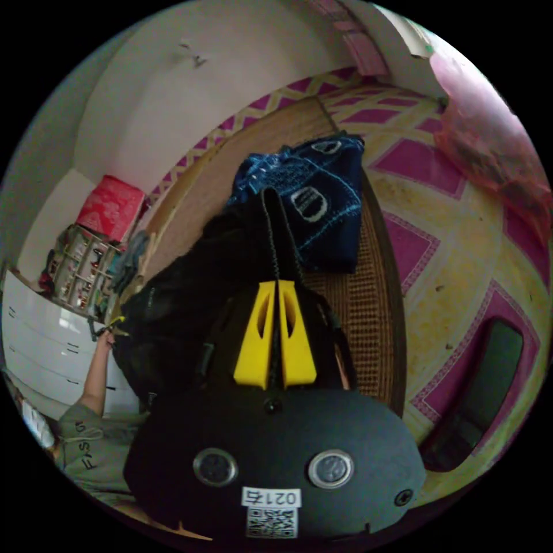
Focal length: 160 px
From the lens, the point at (219,152) is about 125.0 centimetres away.
In camera coordinates, the point at (390,210) has a depth of 23.9 centimetres.
In this photo, of the point at (327,272) and the point at (397,284), the one closer to the camera is the point at (397,284).
In this image, the point at (159,192) is behind the point at (344,246) by roughly 217.2 centimetres.
The photo places the point at (362,234) at a depth of 25.2 centimetres.
The Euclidean distance from the point at (219,152) to the point at (397,284) measures 179.5 centimetres.
